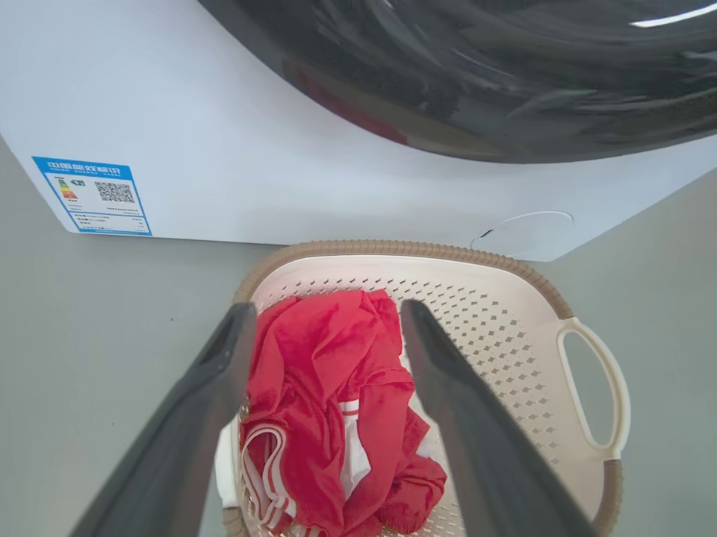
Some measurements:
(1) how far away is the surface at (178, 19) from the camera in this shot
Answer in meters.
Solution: 0.177m.
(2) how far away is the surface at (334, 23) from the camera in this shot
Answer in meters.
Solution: 0.166m.
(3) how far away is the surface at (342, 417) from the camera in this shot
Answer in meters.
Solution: 0.299m.
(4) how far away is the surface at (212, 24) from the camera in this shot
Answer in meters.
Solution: 0.181m.
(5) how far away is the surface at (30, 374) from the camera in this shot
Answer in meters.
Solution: 0.289m.
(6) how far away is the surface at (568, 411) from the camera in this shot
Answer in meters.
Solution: 0.321m.
